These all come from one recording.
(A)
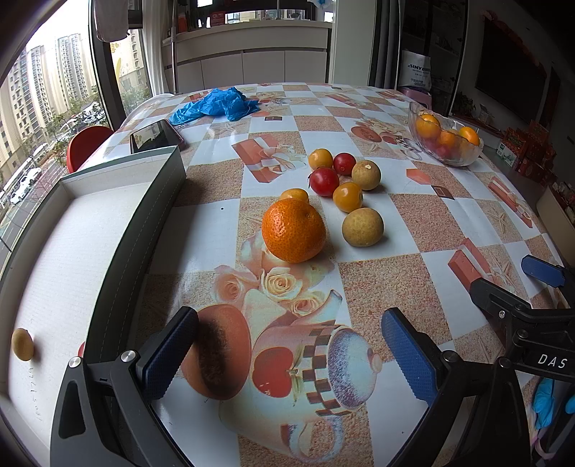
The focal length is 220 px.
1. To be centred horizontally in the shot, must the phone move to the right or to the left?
Right.
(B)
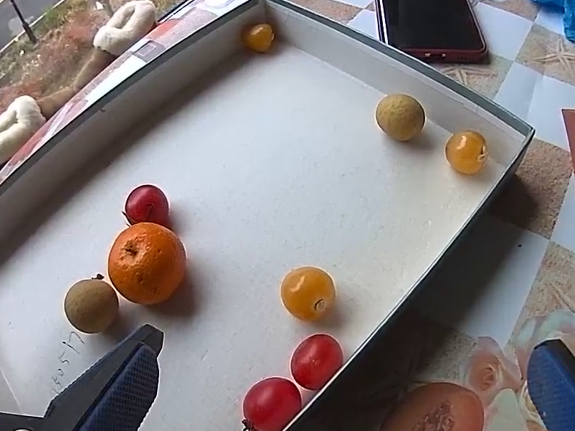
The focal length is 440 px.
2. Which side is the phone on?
Right.
